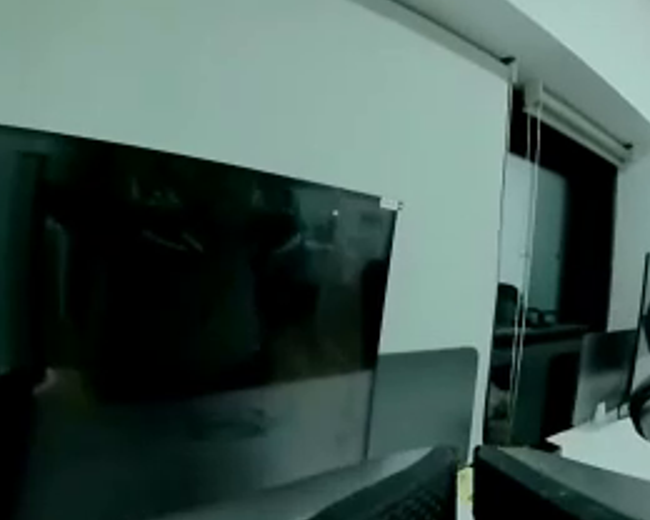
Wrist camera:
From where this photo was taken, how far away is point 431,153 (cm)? The range from the camera to point 431,153 is 87.1 centimeters.
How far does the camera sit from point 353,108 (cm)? In this image, the depth of point 353,108 is roughly 79.3 centimeters.
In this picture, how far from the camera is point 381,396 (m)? Point 381,396 has a depth from the camera of 0.546 meters.
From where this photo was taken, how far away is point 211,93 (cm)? The range from the camera to point 211,93 is 68.6 centimeters.
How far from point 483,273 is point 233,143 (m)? The straight-line distance between point 233,143 and point 483,273 is 0.684 meters.
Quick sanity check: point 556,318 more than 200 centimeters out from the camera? no
